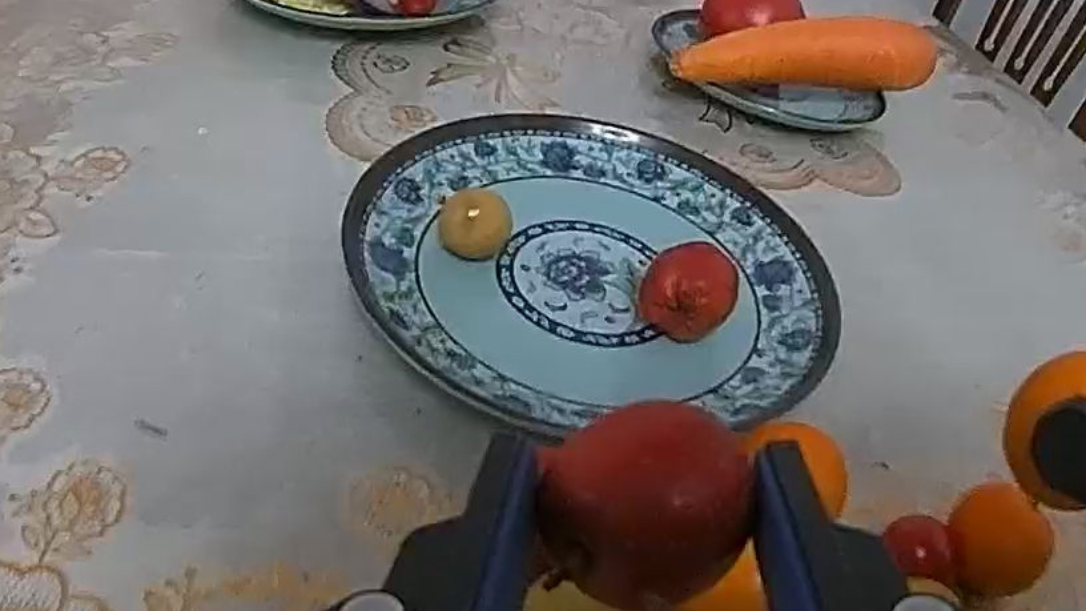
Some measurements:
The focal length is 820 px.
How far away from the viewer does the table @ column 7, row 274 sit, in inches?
approx. 8.5 in
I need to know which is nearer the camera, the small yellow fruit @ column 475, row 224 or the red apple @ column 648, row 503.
the red apple
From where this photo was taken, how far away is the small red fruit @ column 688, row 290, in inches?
approx. 10.2 in
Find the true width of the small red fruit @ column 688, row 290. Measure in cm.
approx. 3.2 cm
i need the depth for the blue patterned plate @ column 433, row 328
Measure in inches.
approx. 9.7 in
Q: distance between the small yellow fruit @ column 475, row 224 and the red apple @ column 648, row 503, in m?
approx. 0.177 m
